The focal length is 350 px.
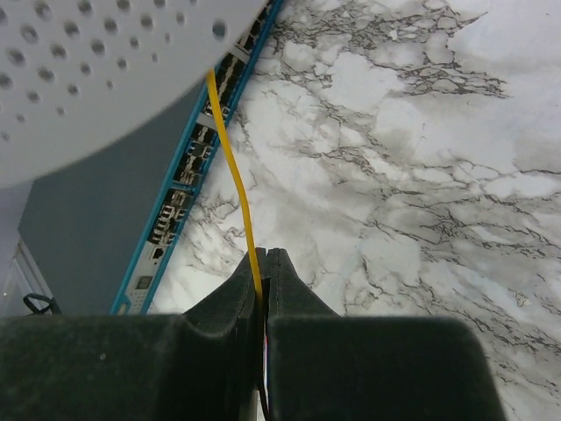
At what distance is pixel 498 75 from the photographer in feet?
0.68

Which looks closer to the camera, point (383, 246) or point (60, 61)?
point (60, 61)

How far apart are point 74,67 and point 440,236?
0.21 meters

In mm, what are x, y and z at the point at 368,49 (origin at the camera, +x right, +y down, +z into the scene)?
(65, -123, 259)

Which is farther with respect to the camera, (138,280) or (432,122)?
(138,280)

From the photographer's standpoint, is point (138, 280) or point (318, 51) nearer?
point (318, 51)

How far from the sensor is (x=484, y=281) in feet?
0.65

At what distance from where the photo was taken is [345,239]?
0.25 metres

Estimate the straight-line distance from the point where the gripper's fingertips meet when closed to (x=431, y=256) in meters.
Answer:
0.12

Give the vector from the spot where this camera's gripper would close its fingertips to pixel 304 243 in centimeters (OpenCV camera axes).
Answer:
(2.3, 0.5, 12.3)

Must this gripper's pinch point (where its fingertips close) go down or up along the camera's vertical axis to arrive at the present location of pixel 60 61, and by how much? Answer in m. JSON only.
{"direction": "up", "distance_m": 0.047}

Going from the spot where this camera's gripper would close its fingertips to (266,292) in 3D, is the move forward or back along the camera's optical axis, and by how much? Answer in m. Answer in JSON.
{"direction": "back", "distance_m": 0.054}

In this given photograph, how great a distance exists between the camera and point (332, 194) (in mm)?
263

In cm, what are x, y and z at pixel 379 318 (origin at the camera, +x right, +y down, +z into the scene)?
(1.0, 1.1, 3.4)

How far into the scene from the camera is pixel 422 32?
237mm

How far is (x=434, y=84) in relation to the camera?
0.23m

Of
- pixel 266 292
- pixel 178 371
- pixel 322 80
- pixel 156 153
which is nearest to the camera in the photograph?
pixel 178 371

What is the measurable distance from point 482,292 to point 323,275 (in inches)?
4.12

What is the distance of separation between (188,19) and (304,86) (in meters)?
0.23

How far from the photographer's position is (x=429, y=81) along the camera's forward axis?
230 millimetres

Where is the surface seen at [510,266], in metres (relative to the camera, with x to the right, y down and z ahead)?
(0.128, 0.030, 0.192)

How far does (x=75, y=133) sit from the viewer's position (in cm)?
6.6

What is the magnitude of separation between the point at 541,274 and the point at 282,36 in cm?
27.0

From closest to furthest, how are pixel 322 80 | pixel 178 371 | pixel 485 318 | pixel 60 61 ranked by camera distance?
pixel 178 371 < pixel 60 61 < pixel 485 318 < pixel 322 80

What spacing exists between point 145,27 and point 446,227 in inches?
7.92

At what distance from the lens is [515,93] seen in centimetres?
20.0

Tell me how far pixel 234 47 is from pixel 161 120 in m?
0.10
